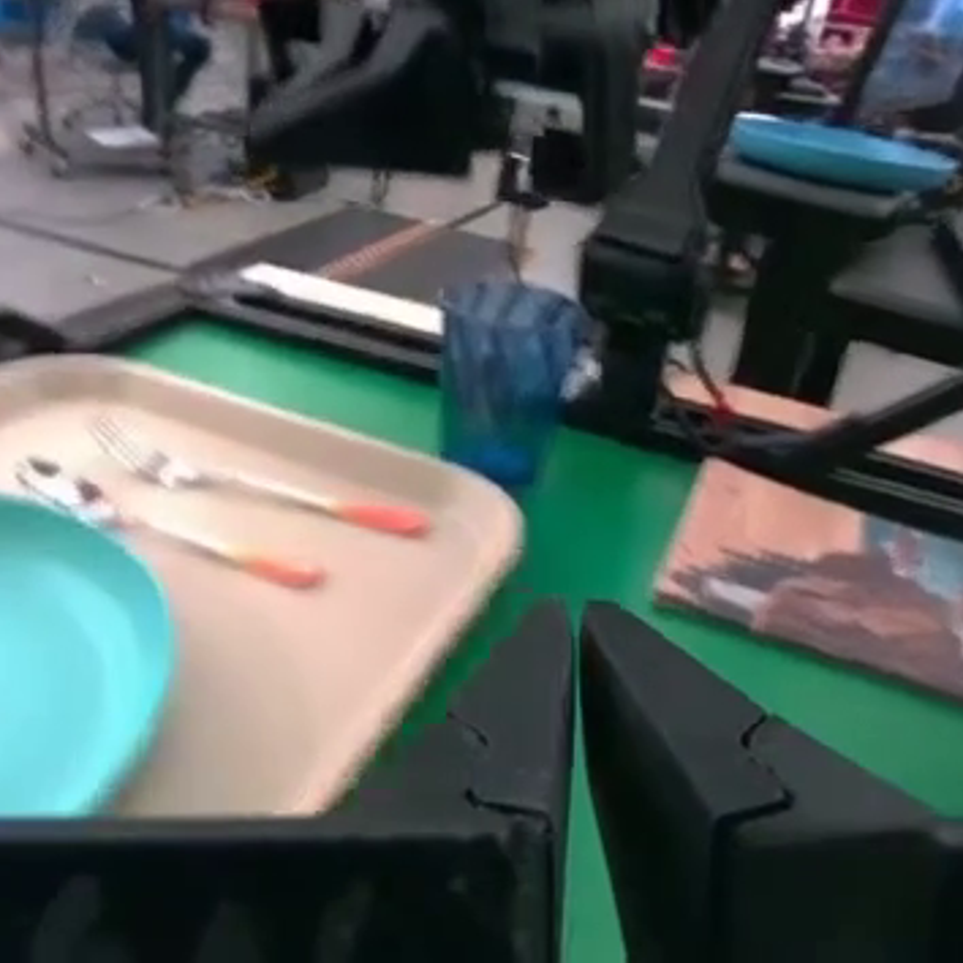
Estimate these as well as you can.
L/R of the fork at (x=251, y=482) w.r.t. gripper ... left
L/R offset to the spoon at (x=164, y=526) (centimeters; use signs: + is left) ... 18.9
